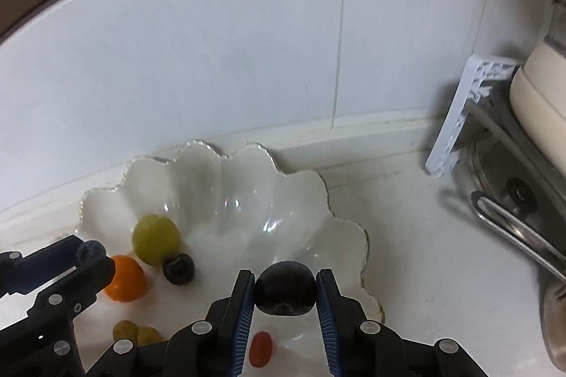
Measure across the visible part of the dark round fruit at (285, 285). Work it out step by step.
Physical span ≈ 2.6 cm
Edges: (285, 261), (285, 316)
Apparent span = 316 − 261 = 55 px
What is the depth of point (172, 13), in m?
0.15
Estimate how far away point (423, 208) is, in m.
0.28
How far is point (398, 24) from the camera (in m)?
0.20
